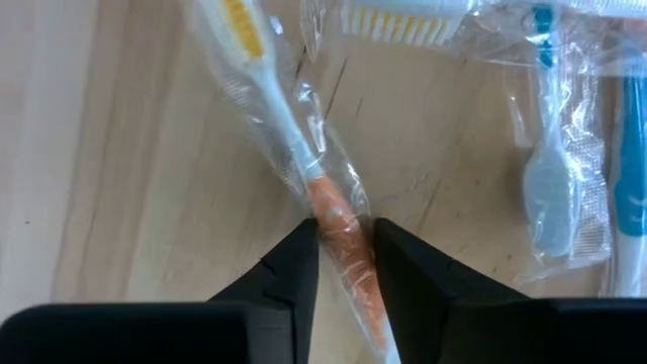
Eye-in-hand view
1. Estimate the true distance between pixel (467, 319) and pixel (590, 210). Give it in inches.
About 2.1 inches
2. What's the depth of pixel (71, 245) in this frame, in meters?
About 0.097 meters
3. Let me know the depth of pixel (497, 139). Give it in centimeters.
About 8.1 centimeters
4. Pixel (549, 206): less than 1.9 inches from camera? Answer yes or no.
No
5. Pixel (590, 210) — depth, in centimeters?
About 8.1 centimeters
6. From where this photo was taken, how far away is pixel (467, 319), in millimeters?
About 53 millimeters
